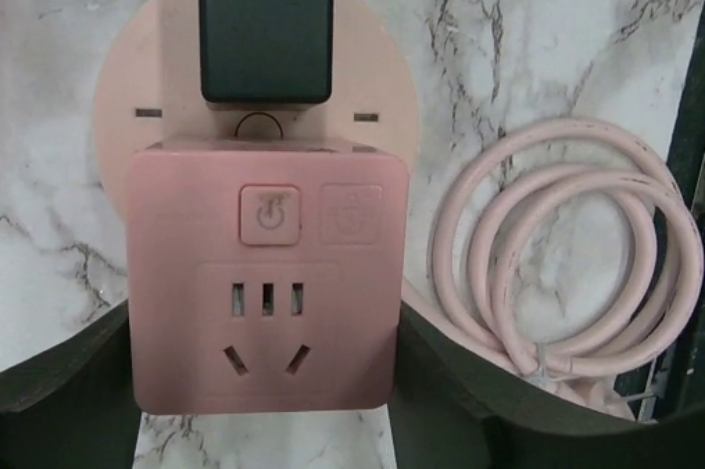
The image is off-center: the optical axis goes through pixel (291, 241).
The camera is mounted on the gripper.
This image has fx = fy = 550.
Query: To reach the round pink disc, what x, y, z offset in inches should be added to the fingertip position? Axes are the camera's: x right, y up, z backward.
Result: (1.4, 2.6, -0.6)
